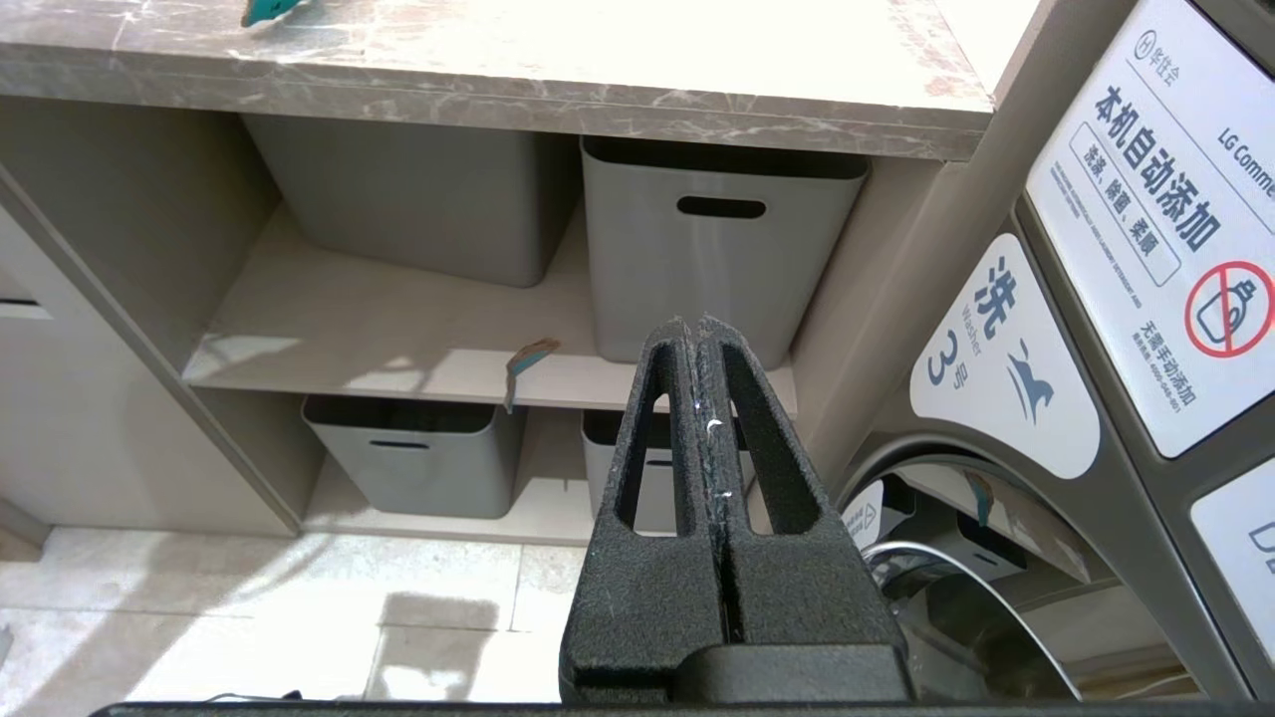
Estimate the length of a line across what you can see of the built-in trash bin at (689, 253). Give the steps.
Actual size ≈ 23.0 cm
Endpoints: (589, 248), (825, 262)
Apparent size = √((825 − 589)² + (262 − 248)²) = 236 px
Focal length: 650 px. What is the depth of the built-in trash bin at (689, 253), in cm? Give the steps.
Distance from the camera = focal length × actual size ÷ apparent size = 650 × 23.0 ÷ 236 = 63.3 cm
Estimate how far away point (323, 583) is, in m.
1.047
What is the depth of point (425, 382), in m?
0.766
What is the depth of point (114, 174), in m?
0.627
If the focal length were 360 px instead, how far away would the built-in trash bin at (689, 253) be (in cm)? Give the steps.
Distance from the camera = focal length × actual size ÷ apparent size = 360 × 23.0 ÷ 236 = 35.1 cm
